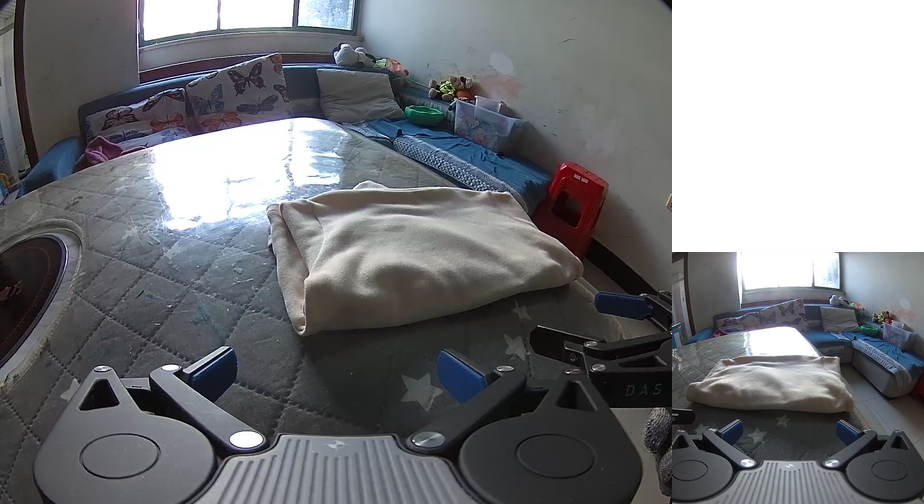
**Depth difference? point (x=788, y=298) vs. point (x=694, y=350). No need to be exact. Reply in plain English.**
Something like 195 cm.

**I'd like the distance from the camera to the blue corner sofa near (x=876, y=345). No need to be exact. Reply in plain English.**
That's 142 cm.

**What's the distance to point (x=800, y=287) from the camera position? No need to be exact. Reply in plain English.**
It's about 249 cm away.

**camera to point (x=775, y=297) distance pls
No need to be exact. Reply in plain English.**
That's 237 cm.

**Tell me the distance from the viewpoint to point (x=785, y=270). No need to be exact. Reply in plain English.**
The depth is 224 cm.

